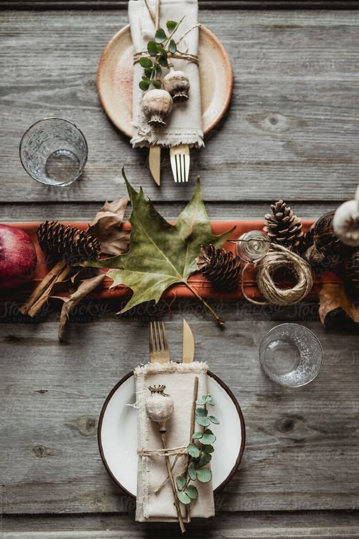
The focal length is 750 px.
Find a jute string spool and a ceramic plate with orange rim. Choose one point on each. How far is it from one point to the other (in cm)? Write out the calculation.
Jute string spool: pixel (270, 270), depth: about 100.4 cm
Ceramic plate with orange rim: pixel (123, 79), depth: about 105.8 cm
Difference in the image plane: about 33.5 cm
Depth difference = 105.8 - 100.4 = 5.4 cm
Straight-line distance = sqrt(difference in the image plane^2 + depth difference^2) = sqrt(33.5^2 + 5.4^2) = 33.9 cm
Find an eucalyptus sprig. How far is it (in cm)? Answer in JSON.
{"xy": [198, 452], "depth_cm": 97.0}
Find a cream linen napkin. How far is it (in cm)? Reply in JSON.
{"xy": [174, 439], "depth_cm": 100.1}
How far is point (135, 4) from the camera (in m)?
1.043
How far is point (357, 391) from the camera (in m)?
1.049
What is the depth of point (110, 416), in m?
1.008
